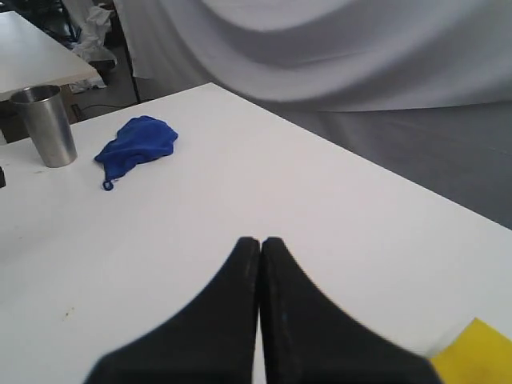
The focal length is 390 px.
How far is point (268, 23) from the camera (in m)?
1.493
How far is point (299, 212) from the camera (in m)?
0.659
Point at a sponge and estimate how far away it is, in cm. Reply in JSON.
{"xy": [473, 357], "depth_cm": 37.5}
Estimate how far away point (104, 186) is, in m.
0.732
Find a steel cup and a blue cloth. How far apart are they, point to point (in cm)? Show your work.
Steel cup: at (48, 123), depth ≈ 72.6 cm
Blue cloth: at (137, 148), depth ≈ 77.8 cm
Difference in the image plane ≈ 15.1 cm
Depth difference = 77.8 - 72.6 = 5.2 cm
Distance = √(difference in the image plane² + depth difference²) = √(15.1² + 5.2²) = 16.0 cm
